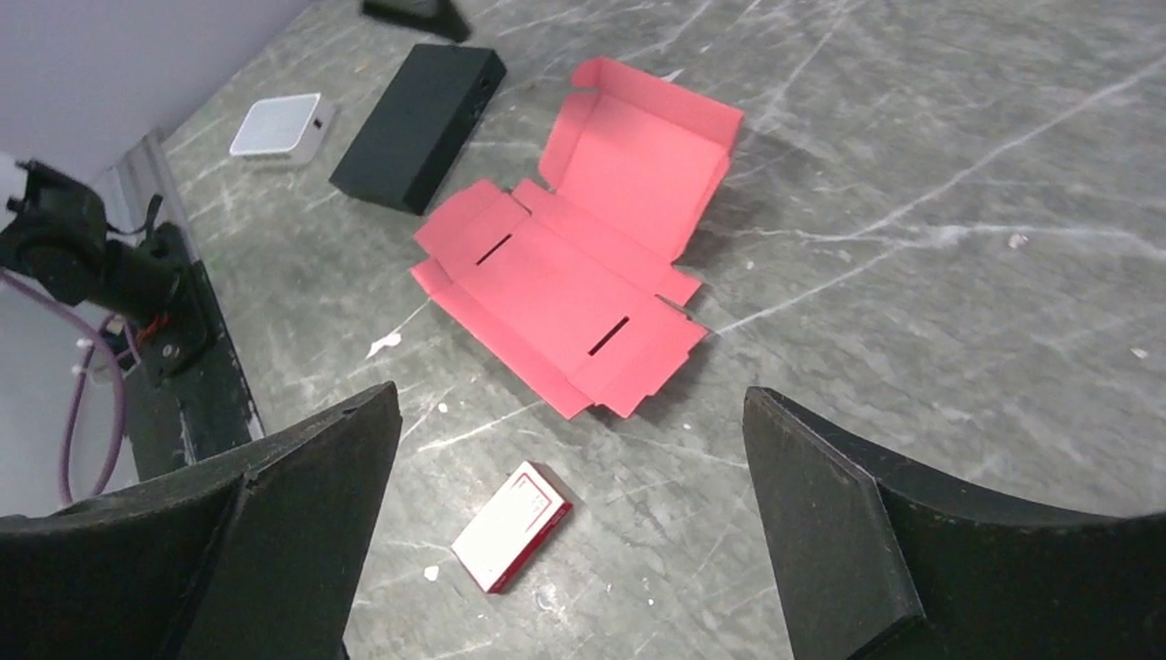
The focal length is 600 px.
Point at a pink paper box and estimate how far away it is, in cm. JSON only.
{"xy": [547, 271], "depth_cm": 41.8}
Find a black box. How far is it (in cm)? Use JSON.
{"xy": [395, 165], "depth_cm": 49.9}
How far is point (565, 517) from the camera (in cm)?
35.1
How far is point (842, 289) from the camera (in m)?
0.343
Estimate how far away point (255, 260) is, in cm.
56.3
